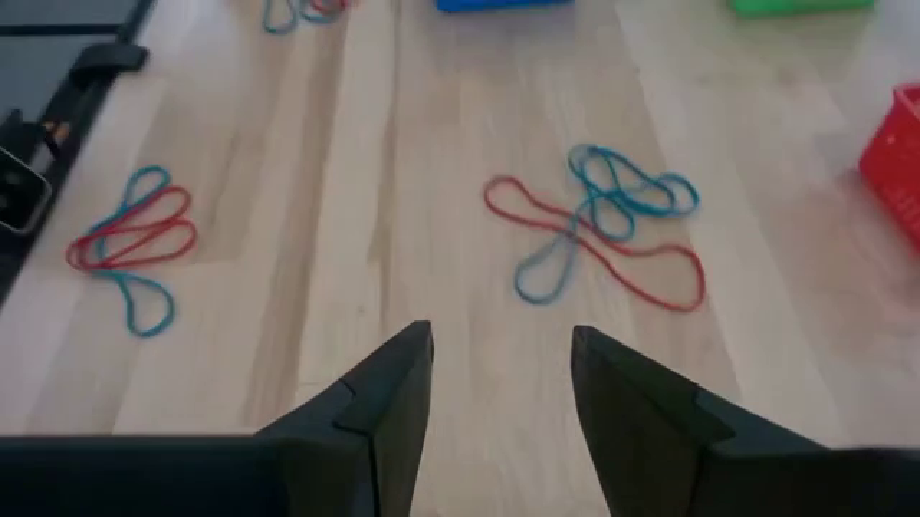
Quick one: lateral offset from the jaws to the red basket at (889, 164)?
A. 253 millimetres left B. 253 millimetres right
B.
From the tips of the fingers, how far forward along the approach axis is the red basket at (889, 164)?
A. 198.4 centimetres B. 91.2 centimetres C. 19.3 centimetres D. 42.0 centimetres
C.
